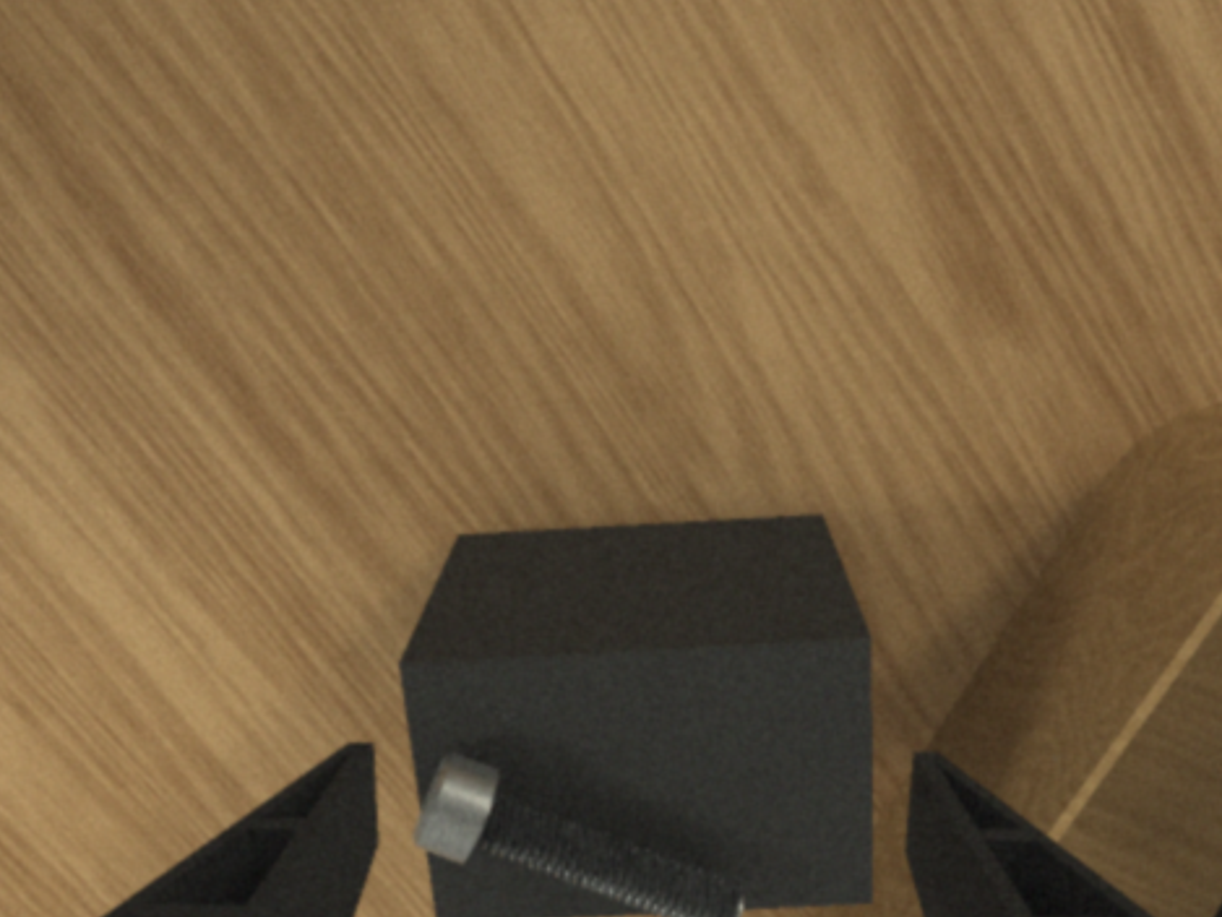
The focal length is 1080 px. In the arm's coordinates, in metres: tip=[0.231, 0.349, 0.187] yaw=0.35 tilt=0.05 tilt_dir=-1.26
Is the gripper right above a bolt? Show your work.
Bolt: at (569, 850)
Where the gripper would land: (651, 440)
Error right in the image ≈ -0.015 m
Error up in the image ≈ -0.058 m
Image right, in the arm's axes = (cos(yaw), sin(yaw)) = (cos(0.35), sin(0.35)) = (0.939, 0.343)
Image up, in the arm's axes = (-sin(yaw), cos(yaw)) = (-0.343, 0.939)
Move = error right × image right + error up × image up = -0.015 × (0.939, 0.343) + (-0.058) × (-0.343, 0.939) = (0.006, -0.060) m
Goal = tip + move = (0.231, 0.349) + (0.006, -0.060) = (0.237, 0.289) m
Length of the move = √(0.006² + (-0.060)²) = 0.060 m
Lined up (within 0.02 m)? 0.060 ≥ 0.02, so no
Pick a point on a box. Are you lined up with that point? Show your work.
Box: at (652, 707)
Where the gripper would land: (651, 440)
Error right in the image ≈ 0.002 m
Error up in the image ≈ -0.034 m
Image right, in the arm's axes = (cos(yaw), sin(yaw)) = (cos(0.35), sin(0.35)) = (0.939, 0.343)
Image up, in the arm's axes = (-sin(yaw), cos(yaw)) = (-0.343, 0.939)
Move = error right × image right + error up × image up = 0.002 × (0.939, 0.343) + (-0.034) × (-0.343, 0.939) = (0.014, -0.031) m
Goal = tip + move = (0.231, 0.349) + (0.014, -0.031) = (0.245, 0.318) m
Length of the move = √(0.014² + (-0.031)²) = 0.034 m
Lined up (within 0.02 m)? 0.034 ≥ 0.02, so no
